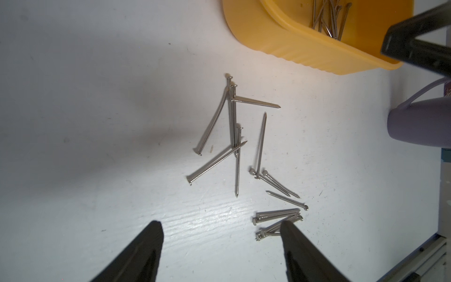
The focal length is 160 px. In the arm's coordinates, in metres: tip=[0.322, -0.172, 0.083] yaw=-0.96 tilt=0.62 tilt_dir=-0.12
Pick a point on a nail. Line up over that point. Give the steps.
Nail: pixel (191, 177)
Where the gripper would land: (193, 190)
Error right in the image ≈ -0.001 m
Error up in the image ≈ 0.012 m
Image right, in the arm's axes = (cos(yaw), sin(yaw)) = (cos(-0.96), sin(-0.96)) = (0.574, -0.819)
Image up, in the arm's axes = (-sin(yaw), cos(yaw)) = (0.819, 0.574)
Move = error right · image right + error up · image up = -0.001 · (0.574, -0.819) + 0.012 · (0.819, 0.574) = (0.009, 0.008) m
Target = tip + move = (0.322, -0.172) + (0.009, 0.008) = (0.331, -0.164) m
Length of the move = √(0.009² + 0.008²) = 0.012 m
Lined up already (within 0.02 m)? 0.012 < 0.02, so yes
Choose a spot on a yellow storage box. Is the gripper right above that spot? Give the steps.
Yellow storage box: pixel (270, 25)
Where the gripper would land: (193, 190)
Error right in the image ≈ 0.048 m
Error up in the image ≈ 0.133 m
Image right, in the arm's axes = (cos(yaw), sin(yaw)) = (cos(-0.96), sin(-0.96)) = (0.574, -0.819)
Image up, in the arm's axes = (-sin(yaw), cos(yaw)) = (0.819, 0.574)
Move = error right · image right + error up · image up = 0.048 · (0.574, -0.819) + 0.133 · (0.819, 0.574) = (0.136, 0.037) m
Target = tip + move = (0.322, -0.172) + (0.136, 0.037) = (0.458, -0.135) m
Length of the move = √(0.136² + 0.037²) = 0.141 m
Lined up (within 0.02 m)? 0.141 ≥ 0.02, so no
